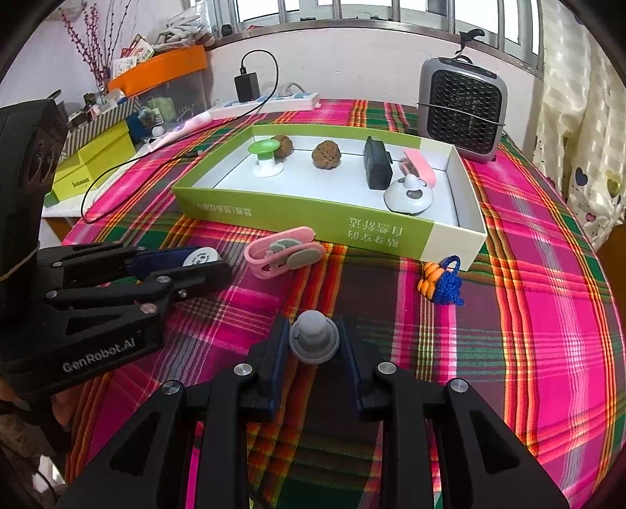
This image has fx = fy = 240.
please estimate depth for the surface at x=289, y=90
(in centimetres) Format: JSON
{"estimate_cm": 41}
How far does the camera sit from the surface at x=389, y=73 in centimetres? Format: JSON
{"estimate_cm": 42}
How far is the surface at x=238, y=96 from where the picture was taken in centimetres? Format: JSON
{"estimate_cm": 41}
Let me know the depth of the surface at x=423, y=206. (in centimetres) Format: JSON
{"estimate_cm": 16}
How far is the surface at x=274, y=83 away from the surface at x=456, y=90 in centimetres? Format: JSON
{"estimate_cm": 50}
